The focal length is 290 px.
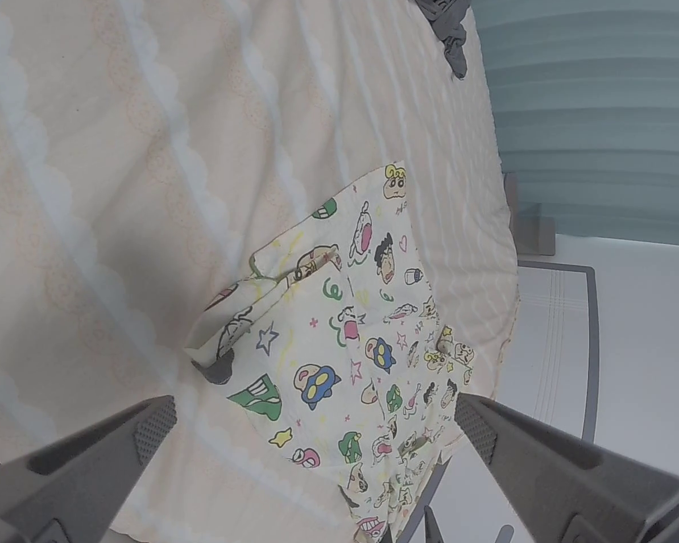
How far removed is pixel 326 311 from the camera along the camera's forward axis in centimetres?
23.6

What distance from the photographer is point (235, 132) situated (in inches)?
6.77

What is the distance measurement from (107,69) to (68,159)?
0.173ft

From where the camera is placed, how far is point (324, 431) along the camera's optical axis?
0.903 feet

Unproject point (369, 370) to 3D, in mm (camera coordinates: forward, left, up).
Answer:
(327, -35, -112)

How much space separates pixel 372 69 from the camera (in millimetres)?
296

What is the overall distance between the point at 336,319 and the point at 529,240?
1.50 m

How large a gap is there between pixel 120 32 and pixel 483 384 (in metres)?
0.82

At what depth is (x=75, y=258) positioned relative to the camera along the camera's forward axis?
0.356ft

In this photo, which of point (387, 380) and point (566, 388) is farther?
point (566, 388)

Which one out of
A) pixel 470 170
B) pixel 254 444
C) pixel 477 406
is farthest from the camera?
pixel 470 170

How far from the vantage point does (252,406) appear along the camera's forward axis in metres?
0.19

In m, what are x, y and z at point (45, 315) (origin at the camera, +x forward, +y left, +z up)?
(0.098, 0.138, -0.023)

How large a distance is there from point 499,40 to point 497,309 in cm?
116.0

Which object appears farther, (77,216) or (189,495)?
(189,495)

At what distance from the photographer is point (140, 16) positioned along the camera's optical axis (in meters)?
0.11

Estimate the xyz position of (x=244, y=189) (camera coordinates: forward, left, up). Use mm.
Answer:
(184, 63, 55)

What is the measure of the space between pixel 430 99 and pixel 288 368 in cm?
47.3

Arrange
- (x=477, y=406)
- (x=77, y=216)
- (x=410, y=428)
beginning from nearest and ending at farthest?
(x=477, y=406) < (x=77, y=216) < (x=410, y=428)

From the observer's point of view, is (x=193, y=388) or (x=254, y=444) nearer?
(x=193, y=388)

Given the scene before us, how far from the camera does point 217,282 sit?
17.6 centimetres

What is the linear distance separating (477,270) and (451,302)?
181 millimetres

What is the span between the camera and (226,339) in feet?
0.53
